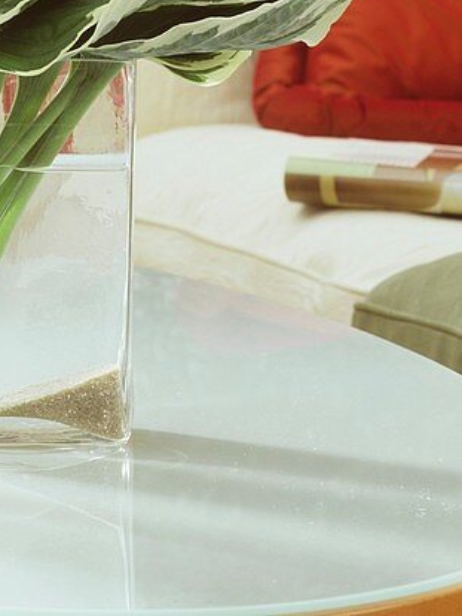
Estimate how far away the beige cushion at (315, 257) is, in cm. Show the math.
Opposite edges: (134, 204), (461, 243)
Physical span ≈ 22.1 cm
Span in the image = √((461 - 134)² + (243 - 204)²) = 329 px
Focal length ≈ 5140 px
Depth = focal length · physical span / span in the image = 5140 · 22.1 / 329 = 345.3 cm
